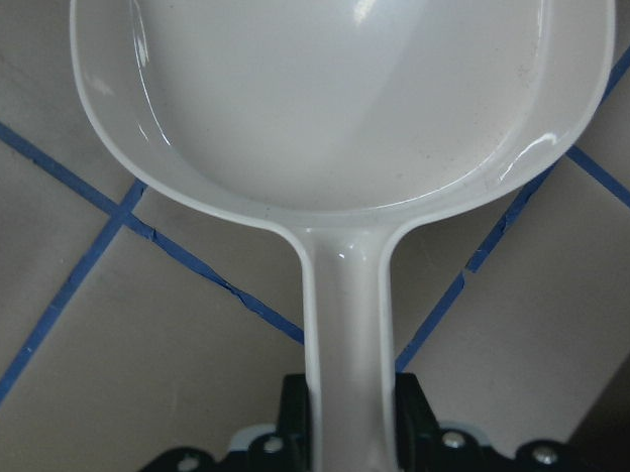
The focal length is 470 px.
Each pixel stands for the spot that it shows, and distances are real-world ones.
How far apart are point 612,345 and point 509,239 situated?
0.119 meters

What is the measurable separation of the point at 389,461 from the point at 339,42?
0.180 meters

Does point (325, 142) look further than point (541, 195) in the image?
No

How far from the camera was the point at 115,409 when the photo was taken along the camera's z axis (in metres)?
0.361

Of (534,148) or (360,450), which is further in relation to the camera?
(534,148)

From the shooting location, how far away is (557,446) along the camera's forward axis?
0.347 ft

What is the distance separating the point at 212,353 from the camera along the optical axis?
358 mm

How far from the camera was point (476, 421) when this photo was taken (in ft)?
1.207

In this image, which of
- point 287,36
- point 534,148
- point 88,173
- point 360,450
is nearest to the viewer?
point 360,450

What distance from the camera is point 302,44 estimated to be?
0.223 m

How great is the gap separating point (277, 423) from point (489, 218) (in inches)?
10.79

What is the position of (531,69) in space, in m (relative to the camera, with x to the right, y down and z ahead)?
(0.096, -0.074, 0.208)

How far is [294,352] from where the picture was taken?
1.180ft

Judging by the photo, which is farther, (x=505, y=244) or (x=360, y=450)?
(x=505, y=244)

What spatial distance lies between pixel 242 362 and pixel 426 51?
0.254 m

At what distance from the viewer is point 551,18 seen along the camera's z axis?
0.203 metres

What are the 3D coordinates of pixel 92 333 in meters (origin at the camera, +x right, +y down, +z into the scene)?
(-0.168, 0.074, 0.355)

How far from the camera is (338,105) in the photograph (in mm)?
224

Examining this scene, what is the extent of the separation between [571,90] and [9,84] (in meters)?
0.359

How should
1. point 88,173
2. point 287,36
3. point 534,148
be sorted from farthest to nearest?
point 88,173, point 287,36, point 534,148

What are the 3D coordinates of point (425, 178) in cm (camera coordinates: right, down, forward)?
(5.1, -2.7, 21.5)

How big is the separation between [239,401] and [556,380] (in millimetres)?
247

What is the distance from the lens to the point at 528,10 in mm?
208
